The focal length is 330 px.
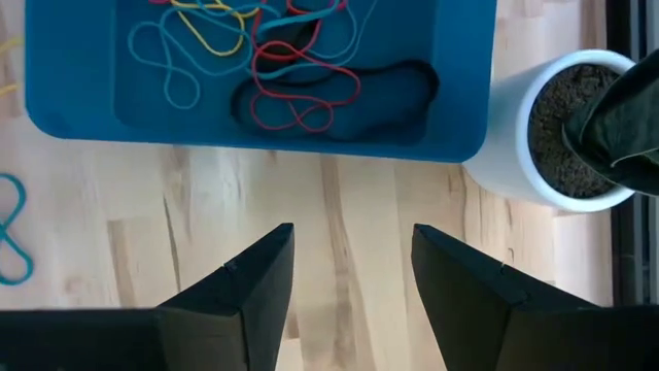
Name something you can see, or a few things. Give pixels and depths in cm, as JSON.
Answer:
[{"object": "white plant pot", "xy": [561, 134], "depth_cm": 19.7}]

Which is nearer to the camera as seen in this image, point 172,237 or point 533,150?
point 533,150

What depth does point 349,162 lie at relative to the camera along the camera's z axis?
259 millimetres

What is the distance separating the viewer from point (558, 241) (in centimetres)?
28.0

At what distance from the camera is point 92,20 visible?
219 mm

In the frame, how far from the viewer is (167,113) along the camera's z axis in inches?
9.56

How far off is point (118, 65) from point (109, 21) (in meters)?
0.030

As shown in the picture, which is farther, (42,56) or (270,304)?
(42,56)

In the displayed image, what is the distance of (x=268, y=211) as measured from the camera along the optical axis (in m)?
0.257

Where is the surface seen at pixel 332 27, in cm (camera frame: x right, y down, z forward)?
(0.3, -11.6, 24.5)

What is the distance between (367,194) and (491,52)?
4.99 inches

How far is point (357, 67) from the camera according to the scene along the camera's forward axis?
249mm

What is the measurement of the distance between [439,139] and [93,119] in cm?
23.9

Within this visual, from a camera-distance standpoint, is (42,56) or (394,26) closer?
(42,56)

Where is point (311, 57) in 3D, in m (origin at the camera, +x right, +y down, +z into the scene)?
(-0.012, -0.093, 0.243)

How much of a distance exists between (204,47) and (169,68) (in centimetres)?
2.9

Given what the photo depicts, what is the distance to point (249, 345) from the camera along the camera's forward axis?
0.202 feet

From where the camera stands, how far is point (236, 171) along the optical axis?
25.3cm
